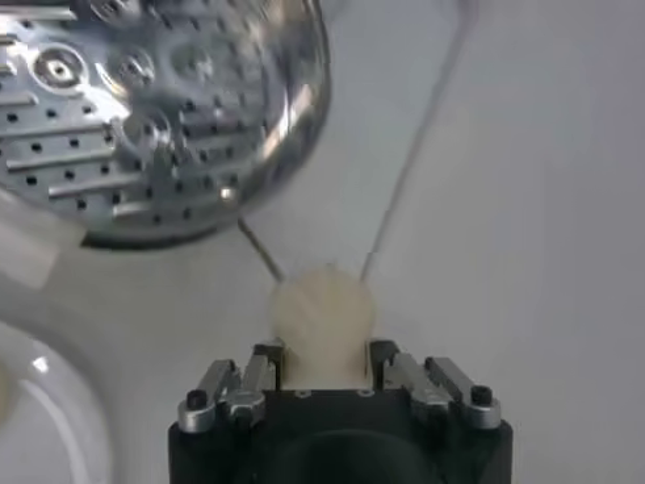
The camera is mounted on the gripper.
**Please tell me the depth of the spot at pixel (26, 386) as seen from the camera. In cm, please.**
38.0

**Please report the distance between the lens and the spot at pixel (134, 374). In cm, please.**
43.2

**Depth to the spot at pixel (545, 130), please. In cm, please.**
79.4

